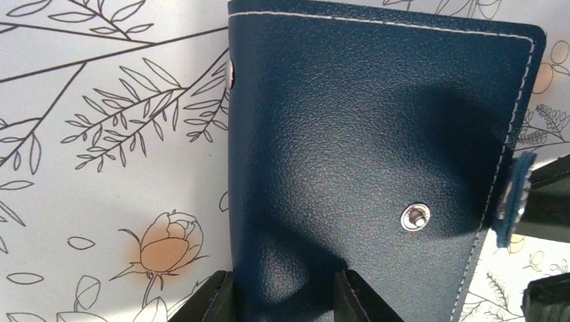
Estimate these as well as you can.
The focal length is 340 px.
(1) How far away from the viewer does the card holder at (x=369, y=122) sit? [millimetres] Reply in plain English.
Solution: Somewhere near 81 mm.
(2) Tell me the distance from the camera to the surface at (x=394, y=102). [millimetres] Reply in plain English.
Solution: The camera is 81 mm from the surface at (x=394, y=102).
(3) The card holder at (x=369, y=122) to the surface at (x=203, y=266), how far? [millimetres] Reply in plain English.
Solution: 61 mm or so.
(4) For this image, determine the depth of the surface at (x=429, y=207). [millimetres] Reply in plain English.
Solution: The surface at (x=429, y=207) sits about 93 mm away.
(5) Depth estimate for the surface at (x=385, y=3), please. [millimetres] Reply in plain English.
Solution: The depth is 94 mm.
